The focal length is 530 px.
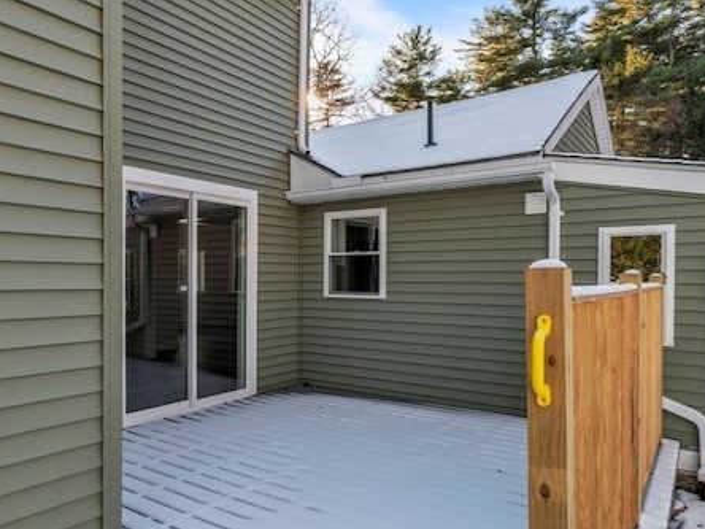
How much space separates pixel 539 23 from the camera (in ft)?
60.7

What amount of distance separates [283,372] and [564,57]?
51.2ft

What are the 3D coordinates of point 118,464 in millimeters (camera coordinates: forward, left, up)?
(2181, 1000, -852)

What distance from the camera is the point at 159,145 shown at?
4.70m

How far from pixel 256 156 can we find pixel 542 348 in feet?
16.4

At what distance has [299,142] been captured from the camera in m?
6.36

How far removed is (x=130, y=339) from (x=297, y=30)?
13.5ft

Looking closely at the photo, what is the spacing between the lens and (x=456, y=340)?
5.46 meters

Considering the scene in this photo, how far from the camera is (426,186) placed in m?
5.42

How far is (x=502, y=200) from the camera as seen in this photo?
5.26 metres

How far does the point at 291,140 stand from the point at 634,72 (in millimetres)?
13850

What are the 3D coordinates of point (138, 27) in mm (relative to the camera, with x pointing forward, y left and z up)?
(4530, 1829, 2016)

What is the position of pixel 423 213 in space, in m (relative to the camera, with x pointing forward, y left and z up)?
(5.67, -0.72, 0.52)

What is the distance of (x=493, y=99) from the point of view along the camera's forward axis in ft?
27.7

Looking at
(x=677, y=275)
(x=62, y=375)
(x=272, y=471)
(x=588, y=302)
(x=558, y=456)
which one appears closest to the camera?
(x=558, y=456)

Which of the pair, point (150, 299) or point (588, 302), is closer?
point (588, 302)

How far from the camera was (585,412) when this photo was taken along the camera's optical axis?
5.13 ft

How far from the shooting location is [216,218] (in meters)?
5.33

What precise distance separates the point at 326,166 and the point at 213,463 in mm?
3719

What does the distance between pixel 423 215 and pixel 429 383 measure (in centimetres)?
175

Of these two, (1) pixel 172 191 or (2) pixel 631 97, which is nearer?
(1) pixel 172 191

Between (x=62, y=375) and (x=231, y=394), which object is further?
(x=231, y=394)

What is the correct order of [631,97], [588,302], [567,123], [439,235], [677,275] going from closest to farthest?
1. [588,302]
2. [677,275]
3. [439,235]
4. [567,123]
5. [631,97]
